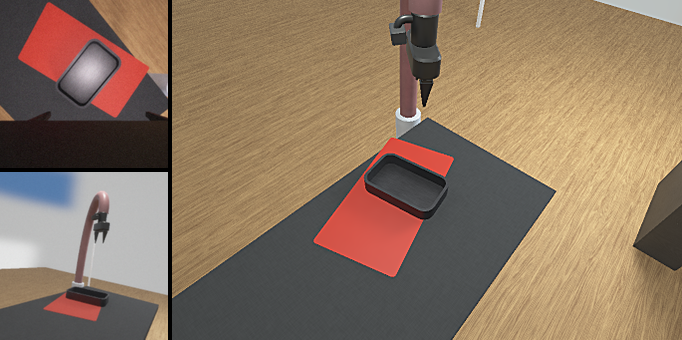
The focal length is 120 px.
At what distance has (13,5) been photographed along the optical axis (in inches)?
16.42

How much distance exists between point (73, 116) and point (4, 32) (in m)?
0.393

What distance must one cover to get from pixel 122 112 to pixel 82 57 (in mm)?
257

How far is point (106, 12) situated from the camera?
1.070 metres

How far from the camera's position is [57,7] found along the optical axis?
40.9 centimetres

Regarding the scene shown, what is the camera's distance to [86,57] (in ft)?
1.382

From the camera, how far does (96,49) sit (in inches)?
16.38

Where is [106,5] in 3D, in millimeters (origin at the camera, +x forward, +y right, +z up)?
(1064, 203, 713)

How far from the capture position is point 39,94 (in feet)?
1.474

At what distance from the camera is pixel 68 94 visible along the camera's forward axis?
1.433 ft

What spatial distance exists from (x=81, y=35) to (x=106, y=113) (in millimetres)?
301

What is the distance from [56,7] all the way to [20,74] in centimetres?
27.1

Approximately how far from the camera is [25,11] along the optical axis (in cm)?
41.7

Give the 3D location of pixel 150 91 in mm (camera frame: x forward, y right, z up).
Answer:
(428, 249, -29)

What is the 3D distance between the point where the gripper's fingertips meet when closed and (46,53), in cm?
37.0

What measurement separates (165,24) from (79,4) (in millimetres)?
1042

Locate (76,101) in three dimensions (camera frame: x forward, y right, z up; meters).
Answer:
(0.430, -0.028, -0.063)

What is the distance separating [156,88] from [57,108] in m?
0.383

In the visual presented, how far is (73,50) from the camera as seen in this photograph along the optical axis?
42.3 cm
